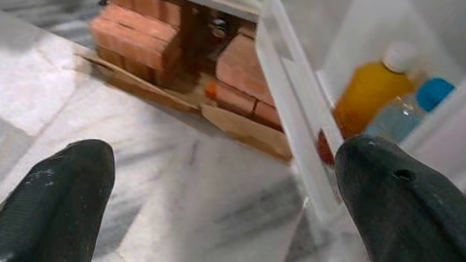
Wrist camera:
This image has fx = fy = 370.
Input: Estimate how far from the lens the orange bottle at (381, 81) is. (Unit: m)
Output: ~0.377 m
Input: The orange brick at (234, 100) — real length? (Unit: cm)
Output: ~8.9 cm
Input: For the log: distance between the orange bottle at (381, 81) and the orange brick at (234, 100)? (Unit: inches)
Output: ~17.9 in
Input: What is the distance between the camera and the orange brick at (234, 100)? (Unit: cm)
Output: ~81.6 cm
